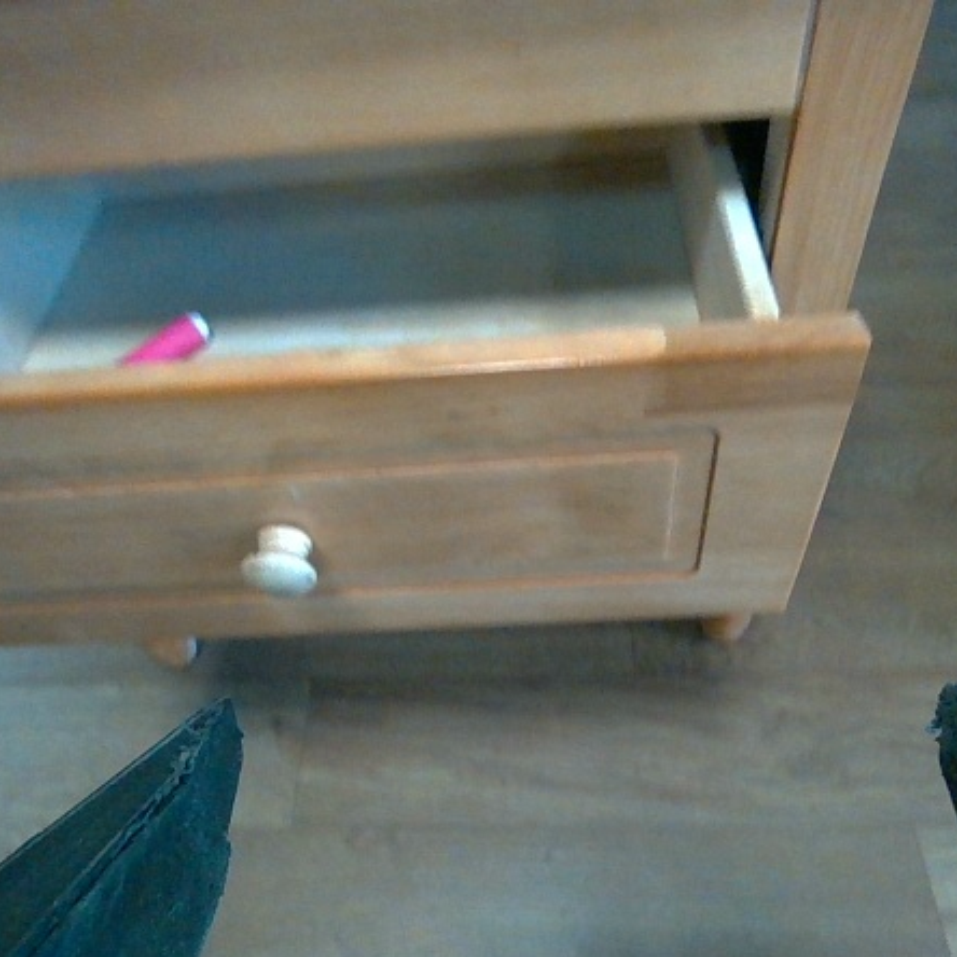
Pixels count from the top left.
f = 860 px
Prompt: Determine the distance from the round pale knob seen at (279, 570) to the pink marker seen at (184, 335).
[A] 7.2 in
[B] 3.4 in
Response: A

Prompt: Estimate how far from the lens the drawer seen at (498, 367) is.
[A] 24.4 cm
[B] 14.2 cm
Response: A

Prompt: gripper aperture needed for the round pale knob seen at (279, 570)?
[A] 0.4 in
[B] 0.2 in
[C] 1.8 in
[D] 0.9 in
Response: D

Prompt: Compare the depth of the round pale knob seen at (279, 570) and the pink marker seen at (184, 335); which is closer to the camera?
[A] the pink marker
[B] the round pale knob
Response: B

